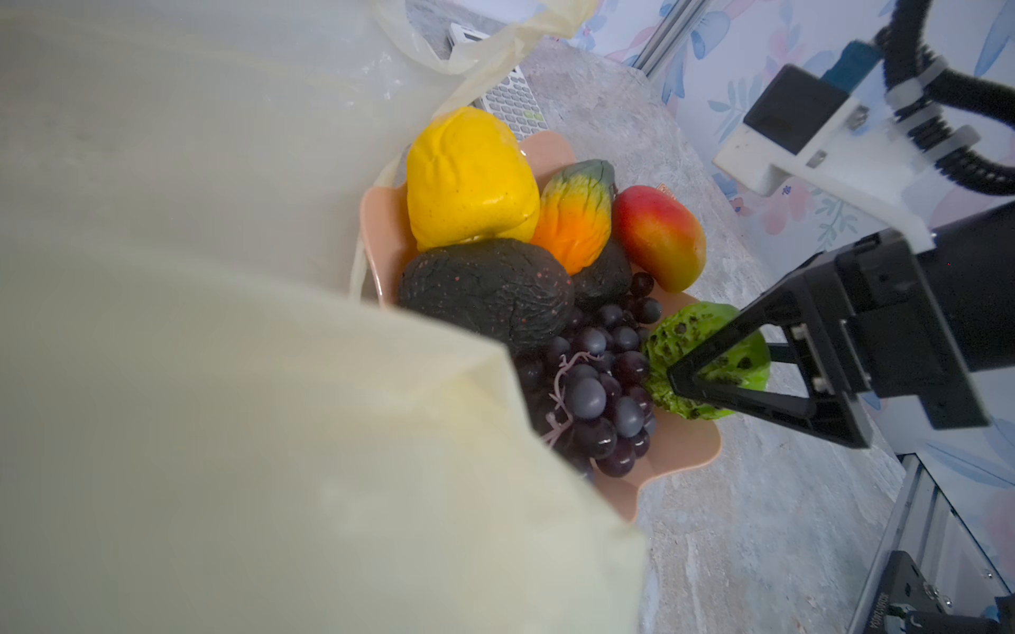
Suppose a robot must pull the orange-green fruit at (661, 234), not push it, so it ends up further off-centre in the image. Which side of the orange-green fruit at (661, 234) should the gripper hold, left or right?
right
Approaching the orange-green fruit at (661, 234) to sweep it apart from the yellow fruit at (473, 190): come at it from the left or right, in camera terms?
left
